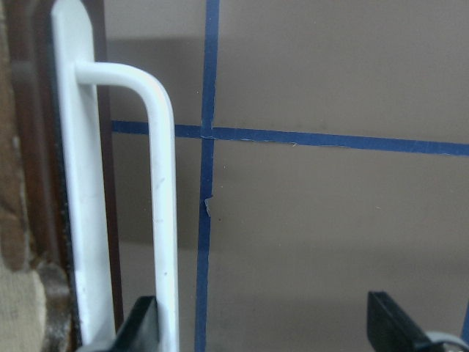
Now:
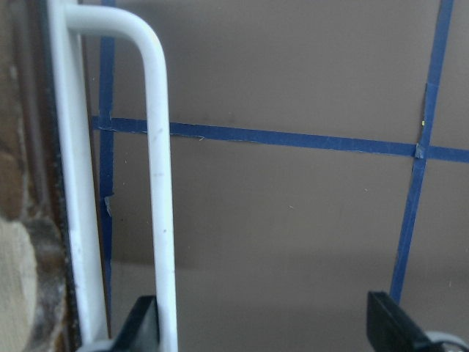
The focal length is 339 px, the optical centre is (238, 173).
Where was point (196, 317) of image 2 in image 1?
[285, 309]
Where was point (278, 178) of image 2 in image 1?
[366, 181]
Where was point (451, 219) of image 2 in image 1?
out of view
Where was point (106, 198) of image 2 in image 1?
[206, 200]
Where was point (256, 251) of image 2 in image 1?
[342, 248]
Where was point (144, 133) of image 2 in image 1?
[241, 140]
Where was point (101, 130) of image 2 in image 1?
[203, 139]
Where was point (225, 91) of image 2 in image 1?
[318, 100]
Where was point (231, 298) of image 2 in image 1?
[318, 292]
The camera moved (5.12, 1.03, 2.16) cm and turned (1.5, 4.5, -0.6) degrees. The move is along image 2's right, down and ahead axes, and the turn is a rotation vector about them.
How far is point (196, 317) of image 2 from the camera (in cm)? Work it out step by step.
Same point in image 1: (285, 309)
Lens distortion: small
Corrected for the turn = (285, 309) rotated by (-1.5, -4.5, 0.6) degrees = (257, 319)
Disparity in x = 257 - 196 = 61 px
Pixels from centre = 257 - 238 = 19 px
Depth = (focal length · move right - pixels from centre · move ahead) / disparity = (339 · 5.12 - 19 · 2.16) / 61 = (1735.68 - 41.04) / 61 = 1694.64 / 61 = 27.8 cm
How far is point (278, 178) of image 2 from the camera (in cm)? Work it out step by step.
Same point in image 1: (366, 181)
Lens distortion: small
Corrected for the turn = (366, 181) rotated by (-1.5, -4.5, 0.6) degrees = (336, 191)
Disparity in x = 336 - 278 = 58 px
Pixels from centre = 336 - 238 = 98 px
Depth = (focal length · move right - pixels from centre · move ahead) / disparity = (339 · 5.12 - 98 · 2.16) / 58 = (1735.68 - 211.68) / 58 = 1524 / 58 = 26.3 cm
